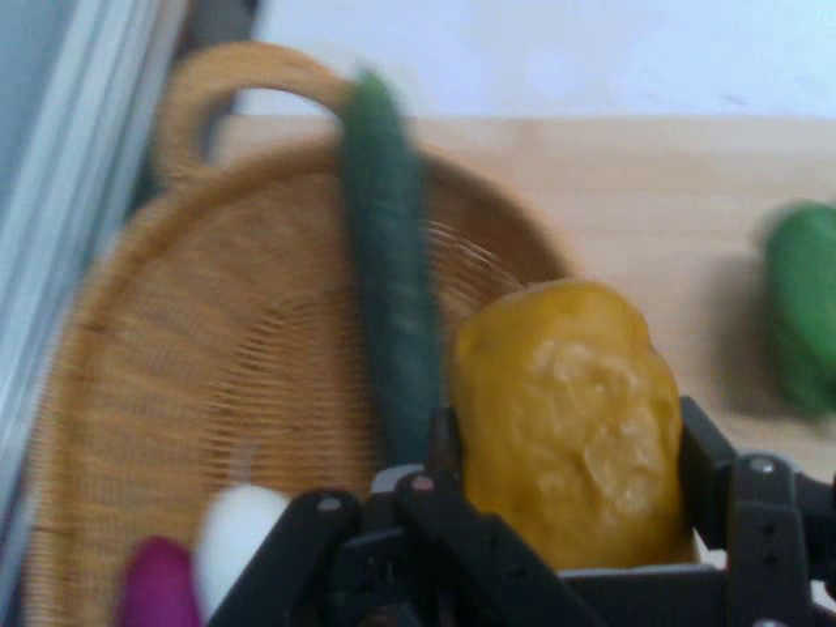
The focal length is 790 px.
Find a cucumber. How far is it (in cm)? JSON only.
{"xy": [389, 274], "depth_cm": 36.4}
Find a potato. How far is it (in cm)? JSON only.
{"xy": [568, 419], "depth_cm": 15.6}
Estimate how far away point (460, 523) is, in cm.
11.5
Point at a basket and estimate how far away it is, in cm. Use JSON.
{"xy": [170, 352], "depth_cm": 41.8}
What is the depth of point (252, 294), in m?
0.426
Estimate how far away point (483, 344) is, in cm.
17.5
